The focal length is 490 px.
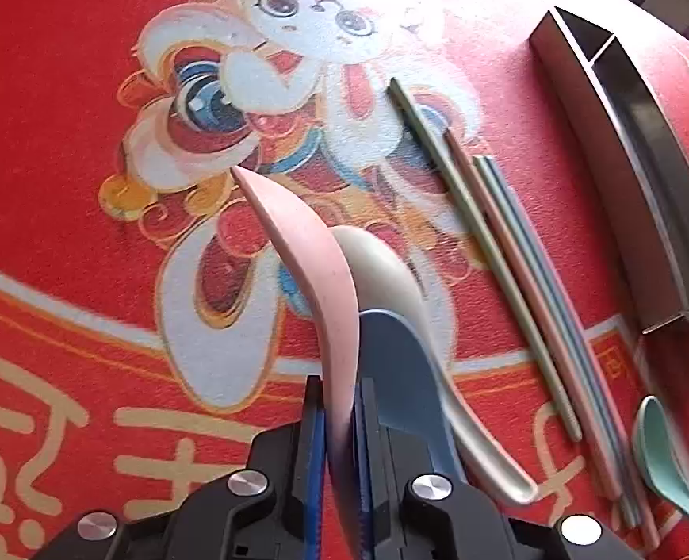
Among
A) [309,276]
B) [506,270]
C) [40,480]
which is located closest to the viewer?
[309,276]

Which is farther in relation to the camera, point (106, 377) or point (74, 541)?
point (106, 377)

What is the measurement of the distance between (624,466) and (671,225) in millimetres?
203

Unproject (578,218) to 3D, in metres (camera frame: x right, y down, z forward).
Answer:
(0.147, -0.038, 0.281)

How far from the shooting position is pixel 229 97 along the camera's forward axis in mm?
236

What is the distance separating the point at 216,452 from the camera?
0.547ft

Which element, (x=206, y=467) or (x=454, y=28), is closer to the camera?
(x=206, y=467)

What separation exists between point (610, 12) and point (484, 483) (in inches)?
23.41

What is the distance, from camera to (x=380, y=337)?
7.22 inches

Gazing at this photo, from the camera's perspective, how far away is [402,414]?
0.182 meters

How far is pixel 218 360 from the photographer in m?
0.181

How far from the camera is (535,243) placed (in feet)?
0.824

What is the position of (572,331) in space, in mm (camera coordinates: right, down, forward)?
(119, 27, 235)

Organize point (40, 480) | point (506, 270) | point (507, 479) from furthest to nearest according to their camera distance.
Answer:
point (506, 270) → point (507, 479) → point (40, 480)

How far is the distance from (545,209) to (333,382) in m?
0.216

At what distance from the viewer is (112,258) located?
18.3cm

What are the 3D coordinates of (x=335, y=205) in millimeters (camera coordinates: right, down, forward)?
(-4, -35, 228)

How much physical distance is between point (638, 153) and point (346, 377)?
0.360 meters

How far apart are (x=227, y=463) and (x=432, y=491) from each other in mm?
109

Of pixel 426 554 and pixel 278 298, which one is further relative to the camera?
pixel 278 298

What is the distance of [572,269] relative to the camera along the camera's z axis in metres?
0.261

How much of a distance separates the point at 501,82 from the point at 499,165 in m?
0.086

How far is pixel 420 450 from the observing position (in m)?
0.093
